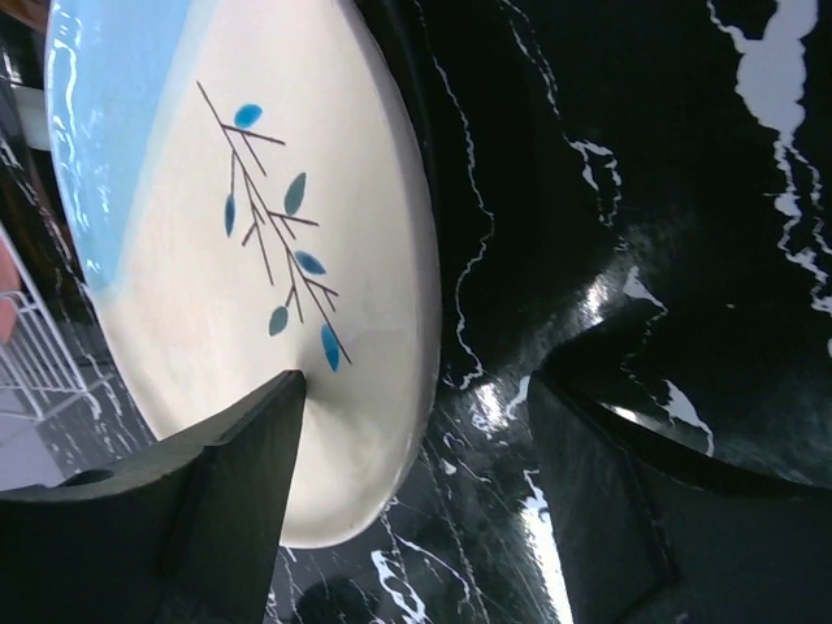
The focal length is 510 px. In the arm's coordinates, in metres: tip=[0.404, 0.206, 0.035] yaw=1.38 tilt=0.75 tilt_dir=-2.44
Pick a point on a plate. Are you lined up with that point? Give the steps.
Plate: at (243, 187)
Going straight down, the gripper lands at: (415, 383)
Offset right in the image ≈ -0.056 m
Offset up in the image ≈ 0.052 m
Image right, in the arm's axes = (cos(yaw), sin(yaw)) = (cos(1.38), sin(1.38)) = (0.190, 0.982)
Image up, in the arm's axes = (-sin(yaw), cos(yaw)) = (-0.982, 0.190)
Move = offset right · image right + offset up · image up = -0.056 · (0.190, 0.982) + 0.052 · (-0.982, 0.190) = (-0.062, -0.045) m
Target = tip + move = (0.404, 0.206) + (-0.062, -0.045) = (0.342, 0.161) m
Distance to move = √((-0.062)² + (-0.045)²) = 0.077 m
Lined up (within 0.02 m)? 0.077 ≥ 0.02, so no
